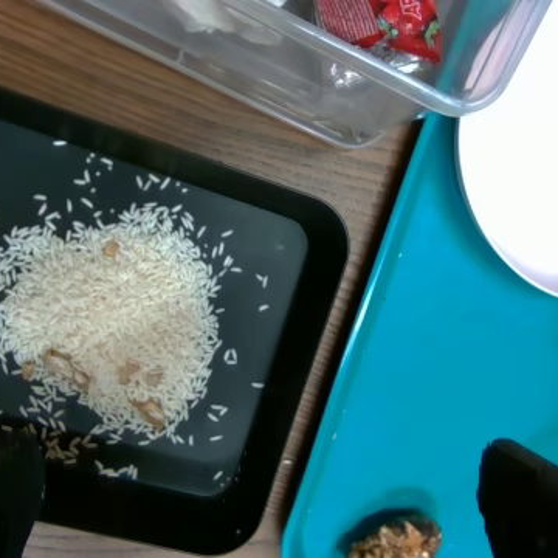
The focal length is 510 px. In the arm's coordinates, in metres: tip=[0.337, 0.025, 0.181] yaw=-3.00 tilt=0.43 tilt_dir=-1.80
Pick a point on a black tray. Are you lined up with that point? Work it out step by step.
Black tray: at (188, 512)
Going straight down, the gripper lands at: (205, 322)
Offset right in the picture ≈ -0.009 m
Offset up in the picture ≈ -0.105 m
Picture right, in the arm's axes = (cos(yaw), sin(yaw)) = (cos(-3.00), sin(-3.00)) = (-0.990, -0.141)
Picture up, in the arm's axes = (-sin(yaw), cos(yaw)) = (0.141, -0.990)
Move = offset right × picture right + offset up × picture up = -0.009 × (-0.990, -0.141) + (-0.105) × (0.141, -0.990) = (-0.006, 0.105) m
Target = tip + move = (0.337, 0.025) + (-0.006, 0.105) = (0.331, 0.130) m
Distance to move = √((-0.006)² + 0.105²) = 0.105 m
Lined up (within 0.02 m)? 0.105 ≥ 0.02, so no
